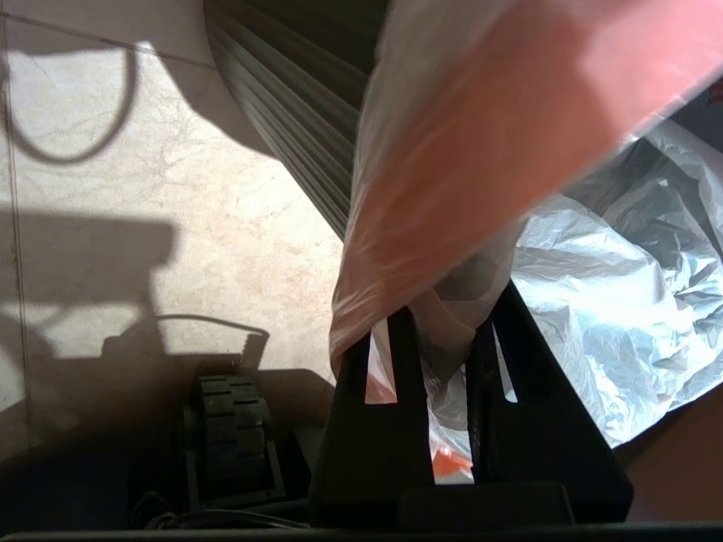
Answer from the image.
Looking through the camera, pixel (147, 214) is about 40.2 cm away.
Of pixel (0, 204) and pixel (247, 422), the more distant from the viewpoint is pixel (247, 422).
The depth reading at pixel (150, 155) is 37.3 cm.
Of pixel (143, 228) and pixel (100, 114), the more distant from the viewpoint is pixel (143, 228).
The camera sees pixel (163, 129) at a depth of 36.5 cm.
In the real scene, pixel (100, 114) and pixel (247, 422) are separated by 28.2 cm, point to point.
